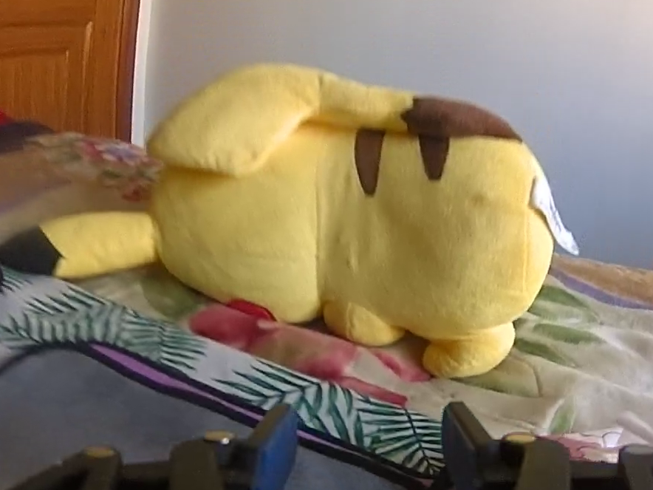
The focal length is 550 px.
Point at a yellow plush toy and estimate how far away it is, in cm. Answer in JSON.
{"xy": [309, 193], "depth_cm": 46.1}
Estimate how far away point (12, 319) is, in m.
0.373
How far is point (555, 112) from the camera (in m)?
1.305
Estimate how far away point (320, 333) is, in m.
0.476
